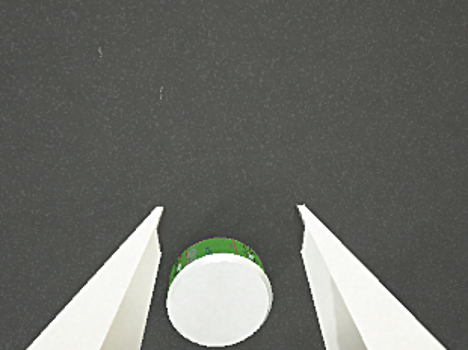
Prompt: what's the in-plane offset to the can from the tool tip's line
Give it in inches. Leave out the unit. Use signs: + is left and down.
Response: +0.3, +3.8

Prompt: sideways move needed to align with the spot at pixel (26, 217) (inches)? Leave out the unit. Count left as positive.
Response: +6.4

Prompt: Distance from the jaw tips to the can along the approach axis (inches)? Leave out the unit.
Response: 1.2

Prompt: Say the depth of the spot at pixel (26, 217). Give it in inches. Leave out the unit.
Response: 9.3

